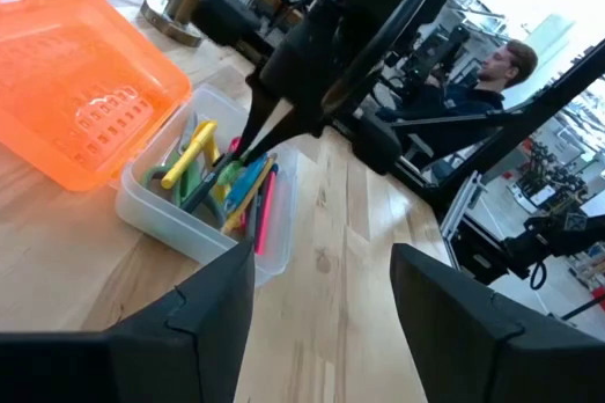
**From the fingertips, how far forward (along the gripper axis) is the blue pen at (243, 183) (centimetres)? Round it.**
approximately 23 centimetres

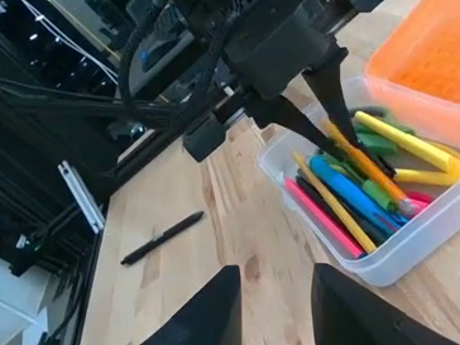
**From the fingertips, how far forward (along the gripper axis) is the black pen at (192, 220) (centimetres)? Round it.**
approximately 37 centimetres

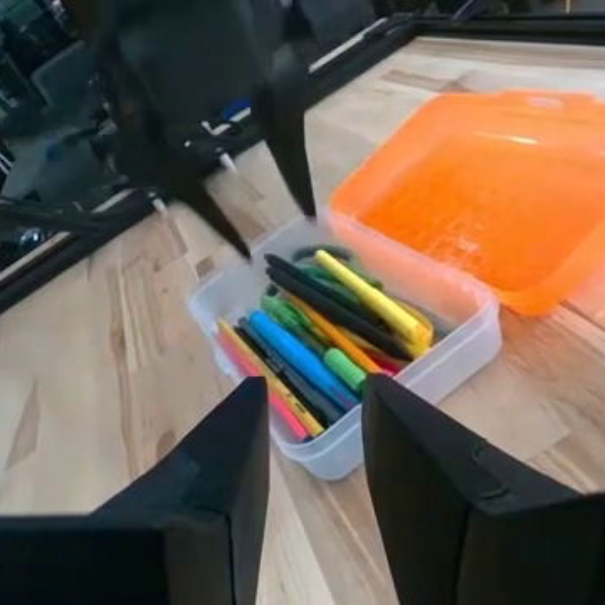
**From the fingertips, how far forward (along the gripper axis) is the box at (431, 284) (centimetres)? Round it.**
approximately 21 centimetres

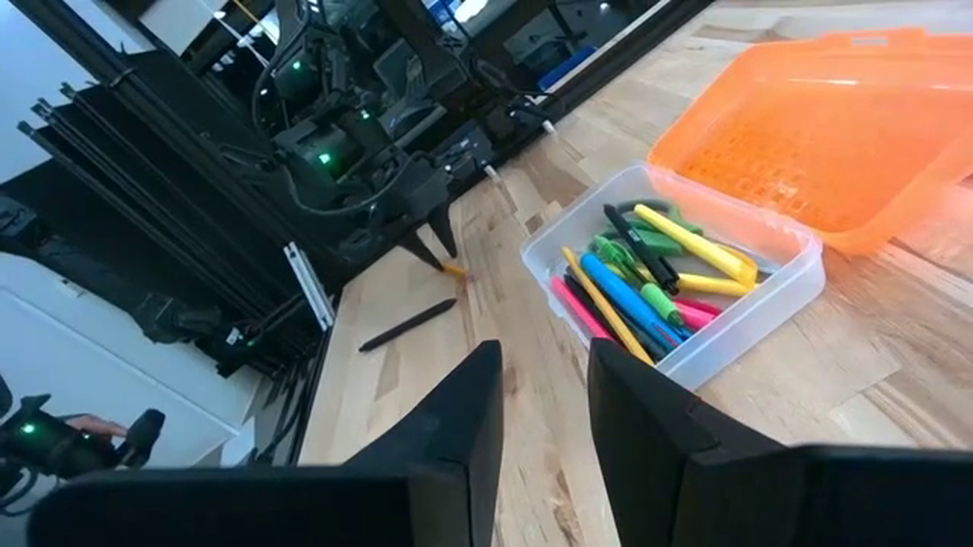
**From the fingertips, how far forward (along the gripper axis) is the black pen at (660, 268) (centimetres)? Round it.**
approximately 22 centimetres

